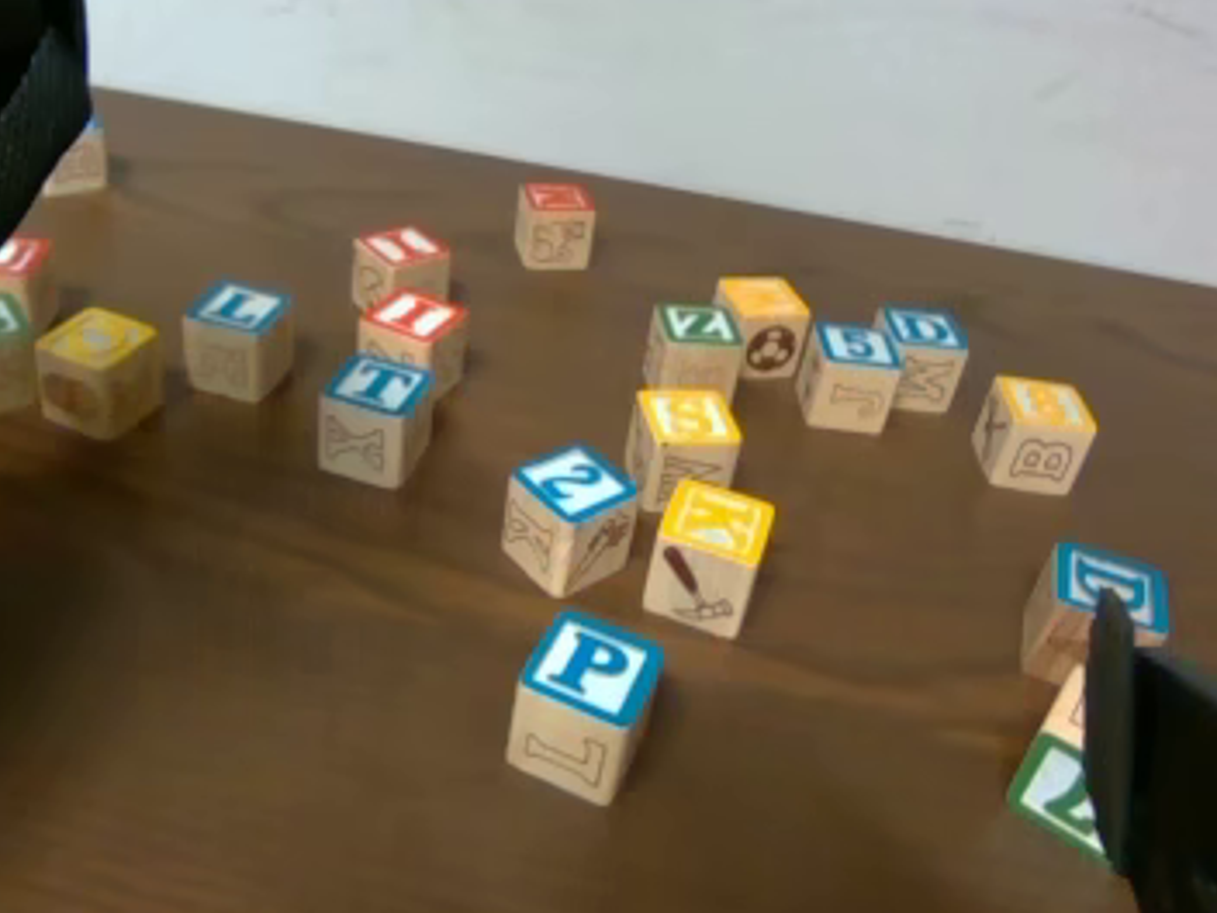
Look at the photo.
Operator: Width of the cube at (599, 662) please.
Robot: 31mm
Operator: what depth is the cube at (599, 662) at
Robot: 278mm
